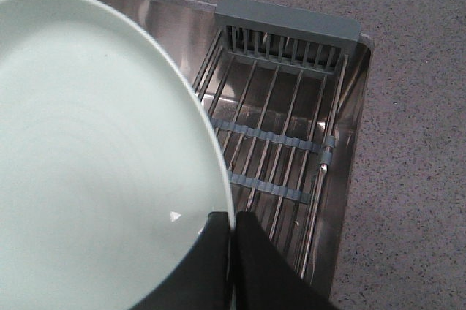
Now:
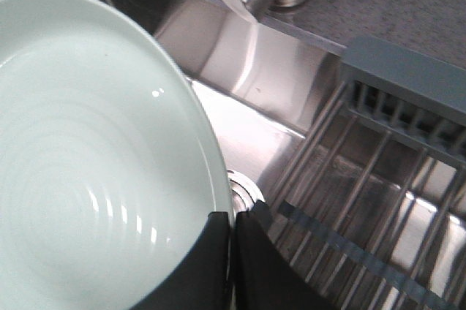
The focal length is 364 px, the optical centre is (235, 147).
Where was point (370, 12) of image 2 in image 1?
out of view
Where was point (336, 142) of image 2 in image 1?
[226, 72]
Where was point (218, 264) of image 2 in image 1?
on the gripper
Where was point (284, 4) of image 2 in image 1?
out of view
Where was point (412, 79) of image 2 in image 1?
[260, 16]
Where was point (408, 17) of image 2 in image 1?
out of view
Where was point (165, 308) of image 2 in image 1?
on the gripper
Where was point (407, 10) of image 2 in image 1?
out of view
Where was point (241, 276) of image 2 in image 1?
on the gripper
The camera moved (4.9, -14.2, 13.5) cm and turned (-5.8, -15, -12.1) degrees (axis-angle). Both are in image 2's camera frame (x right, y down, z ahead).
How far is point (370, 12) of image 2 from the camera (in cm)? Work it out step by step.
In image 1: out of view, so can't triangulate
Estimated depth: about 34.5 cm
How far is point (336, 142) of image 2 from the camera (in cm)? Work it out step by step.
In image 1: (226, 72)
Lens distortion: small
Corrected for the turn = (226, 72) rotated by (5.8, 15, 12.1) degrees = (345, 40)
Parallax in y = 40 - 142 = -102 px
Pixels from centre = 40 - 147 = -107 px
Depth = (focal length * move down - pixels from centre * move ahead) / parallax = (364 * (-14.2) - (-107) * 13.5) / (-102) = (-5168.8 - (-1444.5)) / (-102) = -3724.3 / (-102) = 36.5 cm
